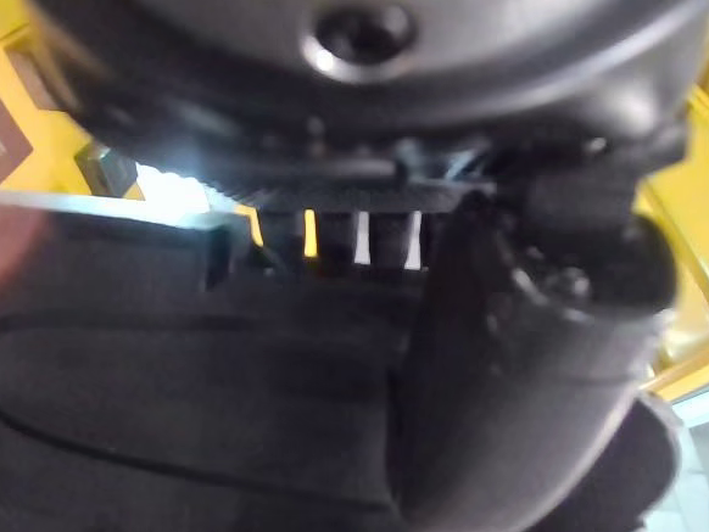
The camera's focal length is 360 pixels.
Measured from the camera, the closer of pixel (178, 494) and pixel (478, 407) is pixel (478, 407).
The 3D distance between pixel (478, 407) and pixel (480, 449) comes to 0.9 cm.
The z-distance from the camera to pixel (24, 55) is 59.4 cm.
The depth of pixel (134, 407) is 10.0 cm.
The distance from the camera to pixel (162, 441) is 10.3 cm.
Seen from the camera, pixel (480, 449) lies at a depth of 6.2 cm.
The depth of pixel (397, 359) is 10.0 cm.
